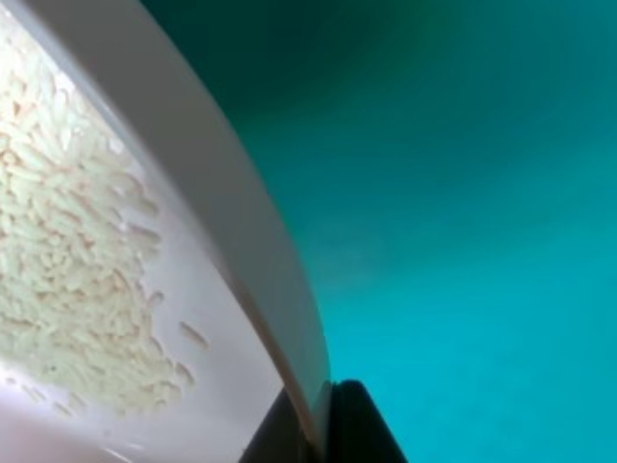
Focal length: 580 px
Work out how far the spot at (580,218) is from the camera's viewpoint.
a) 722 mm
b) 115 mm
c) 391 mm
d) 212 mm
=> d)
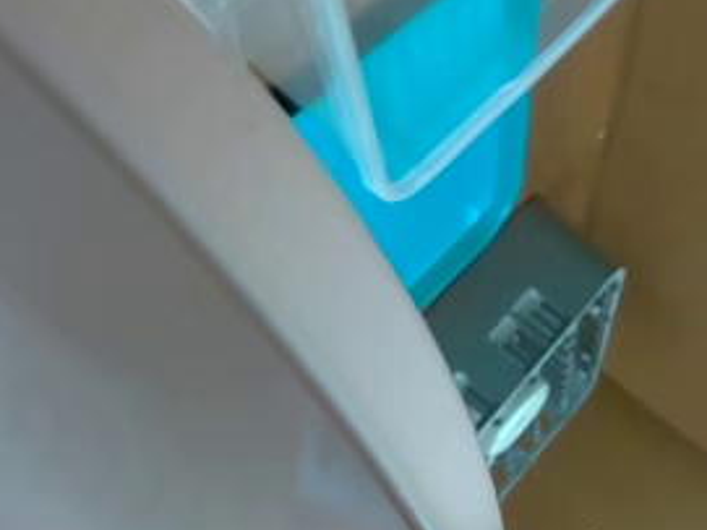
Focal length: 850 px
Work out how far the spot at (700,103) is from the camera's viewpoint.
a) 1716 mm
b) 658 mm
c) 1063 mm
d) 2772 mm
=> b)
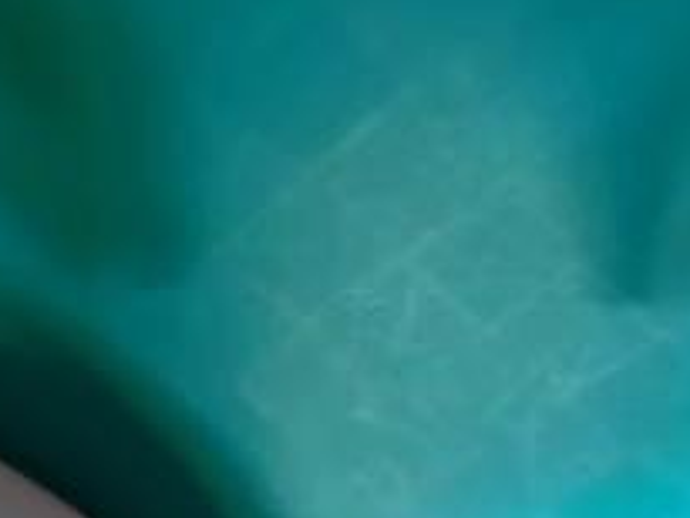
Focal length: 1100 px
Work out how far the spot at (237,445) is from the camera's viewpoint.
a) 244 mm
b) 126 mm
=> b)
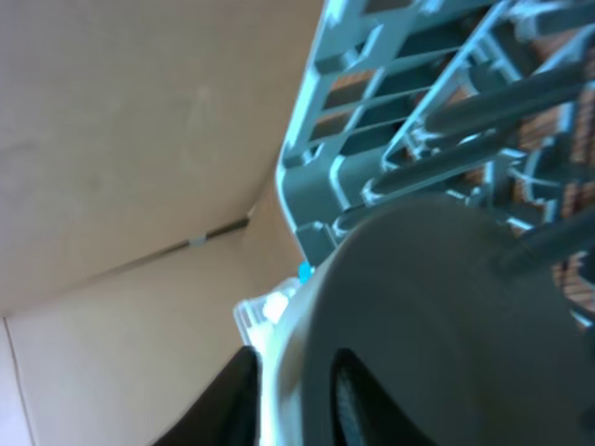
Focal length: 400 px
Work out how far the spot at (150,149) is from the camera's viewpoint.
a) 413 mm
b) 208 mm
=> a)
